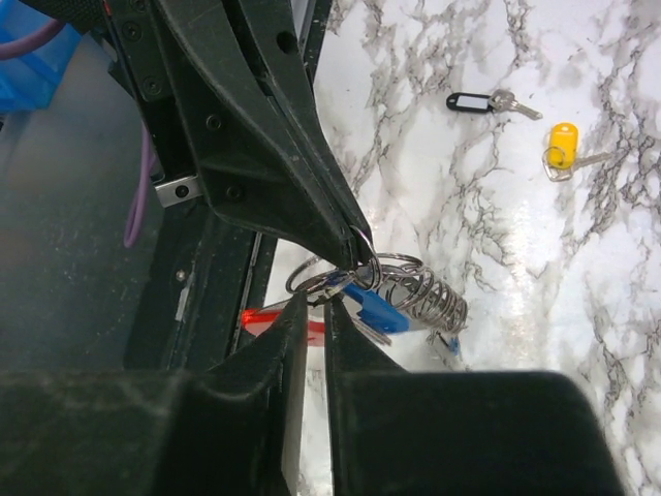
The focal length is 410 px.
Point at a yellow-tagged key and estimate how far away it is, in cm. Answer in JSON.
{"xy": [561, 154], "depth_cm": 36.1}
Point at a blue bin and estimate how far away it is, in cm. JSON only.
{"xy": [31, 78], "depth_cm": 59.6}
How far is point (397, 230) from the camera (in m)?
0.39
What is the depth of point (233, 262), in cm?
43.8
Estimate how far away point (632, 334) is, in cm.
30.8
